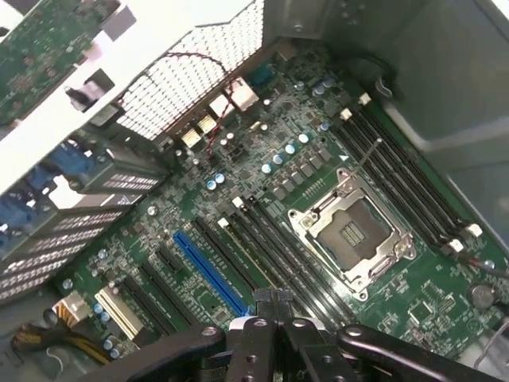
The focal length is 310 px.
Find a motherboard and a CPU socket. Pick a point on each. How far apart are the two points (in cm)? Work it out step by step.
Motherboard: at (308, 198), depth ≈ 27.5 cm
CPU socket: at (351, 230), depth ≈ 27.4 cm
Difference in the image plane ≈ 4.7 cm
Depth difference = 27.5 − 27.4 = 0.1 cm
Total distance = √(difference in the image plane² + depth difference²) = √(4.7² + 0.1²) = 4.7 cm
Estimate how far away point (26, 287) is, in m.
0.244
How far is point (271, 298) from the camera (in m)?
0.139
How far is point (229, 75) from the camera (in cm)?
23.8
